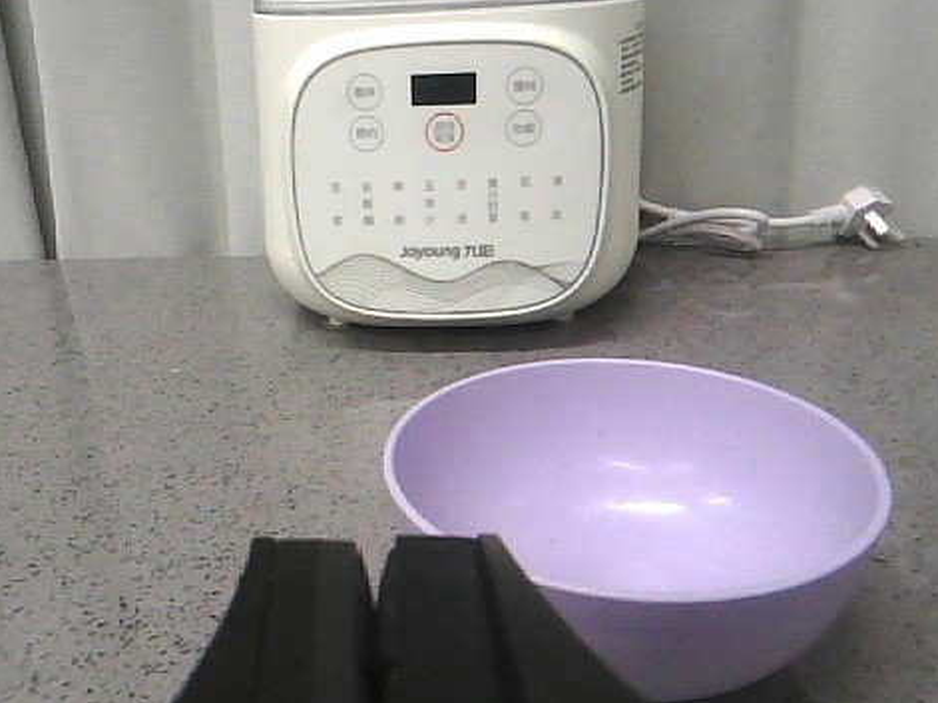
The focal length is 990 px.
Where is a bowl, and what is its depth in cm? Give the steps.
Position in the image: (696, 512)
Edge pixels: (482, 375), (832, 622)
Span in pixels = sqrt((832 - 482)^2 + (622 - 375)^2) = 428 px
Physical span ≈ 12.9 cm
Distance = focal length * physical span / span in pixels = 990 * 12.9 / 428 = 29.8 cm
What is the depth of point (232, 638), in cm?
9.2
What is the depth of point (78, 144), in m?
0.666
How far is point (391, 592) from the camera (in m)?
0.099
